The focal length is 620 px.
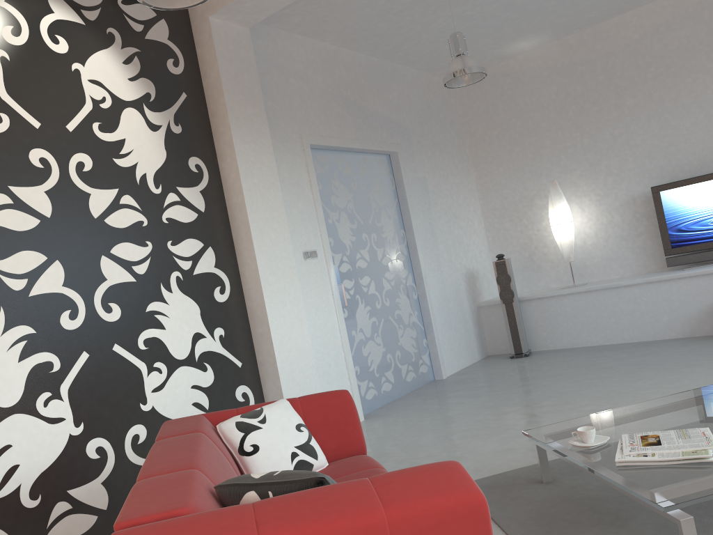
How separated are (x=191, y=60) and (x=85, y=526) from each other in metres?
3.18

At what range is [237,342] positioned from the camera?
4445 mm

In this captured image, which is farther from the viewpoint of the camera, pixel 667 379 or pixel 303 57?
pixel 303 57

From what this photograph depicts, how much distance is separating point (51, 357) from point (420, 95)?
5.19 meters

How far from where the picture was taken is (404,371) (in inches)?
244

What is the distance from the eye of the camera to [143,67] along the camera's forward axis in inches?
165

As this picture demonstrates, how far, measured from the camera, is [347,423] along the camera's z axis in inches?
119

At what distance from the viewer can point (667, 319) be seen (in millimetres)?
6280

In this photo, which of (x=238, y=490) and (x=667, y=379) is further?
(x=667, y=379)

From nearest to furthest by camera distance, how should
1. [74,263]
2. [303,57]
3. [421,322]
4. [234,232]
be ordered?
[74,263], [234,232], [303,57], [421,322]

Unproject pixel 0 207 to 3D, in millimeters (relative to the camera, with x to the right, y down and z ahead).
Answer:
(-1914, -324, 3318)

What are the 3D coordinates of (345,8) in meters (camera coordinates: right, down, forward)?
(-0.09, -2.21, 5.26)

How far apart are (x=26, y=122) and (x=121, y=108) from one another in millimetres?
653

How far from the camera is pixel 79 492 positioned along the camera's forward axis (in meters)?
3.39

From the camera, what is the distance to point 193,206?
434 centimetres

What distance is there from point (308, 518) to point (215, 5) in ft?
13.0

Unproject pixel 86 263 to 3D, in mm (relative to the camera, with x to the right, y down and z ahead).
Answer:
(-1594, -23, 3647)

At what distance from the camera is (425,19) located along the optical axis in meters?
5.85

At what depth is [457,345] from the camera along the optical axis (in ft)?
22.8

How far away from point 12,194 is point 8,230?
0.67 ft

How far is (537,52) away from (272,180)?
14.1ft

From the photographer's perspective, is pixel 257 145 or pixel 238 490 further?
pixel 257 145

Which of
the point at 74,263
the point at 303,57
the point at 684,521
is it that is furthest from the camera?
the point at 303,57
